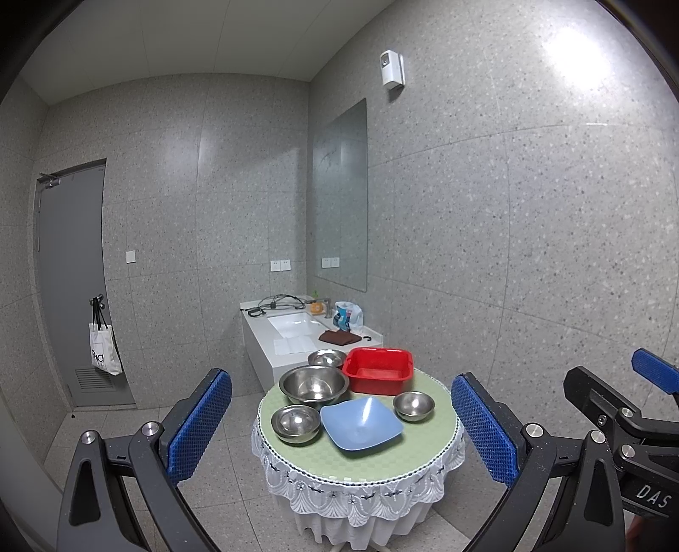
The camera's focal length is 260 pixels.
1. Which one is closer to the lens, the small round table at (x=429, y=442) or the red plastic tub at (x=378, y=370), in this image?
A) the small round table B) the red plastic tub
A
2. Can you see whether the white sink counter at (x=259, y=336) or the blue square plate at (x=361, y=423) is farther from the camera?
A) the white sink counter B) the blue square plate
A
3. Let me know the depth of the brown cloth at (x=338, y=338).
A) 0.31 m B) 0.14 m C) 1.45 m D) 0.67 m
C
4. closest to cam between the surface at (x=529, y=400) and the surface at (x=158, y=127)?
A) the surface at (x=529, y=400) B) the surface at (x=158, y=127)
A
5. I'm trying to tell which is farther from the camera, the surface at (x=234, y=449) or the surface at (x=171, y=246).
A) the surface at (x=171, y=246) B) the surface at (x=234, y=449)
A
6. Along the viewing direction, how far away is the surface at (x=264, y=268)?
A) 1.29 m B) 2.07 m
B
7. Camera-to-surface at (x=141, y=199) range?
A) 0.82 m B) 1.53 m C) 0.44 m D) 2.87 m
B
